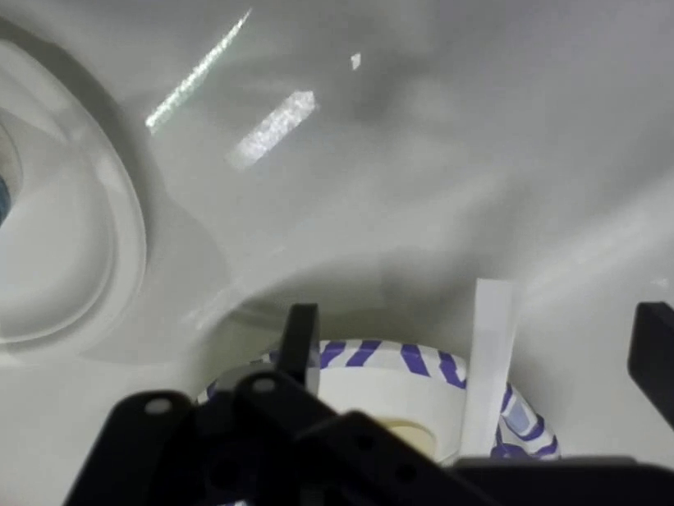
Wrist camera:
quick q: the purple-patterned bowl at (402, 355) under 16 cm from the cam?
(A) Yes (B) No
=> (B) No
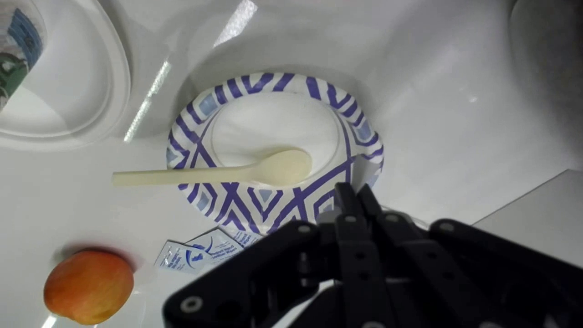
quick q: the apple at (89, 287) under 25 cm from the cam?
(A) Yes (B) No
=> (B) No
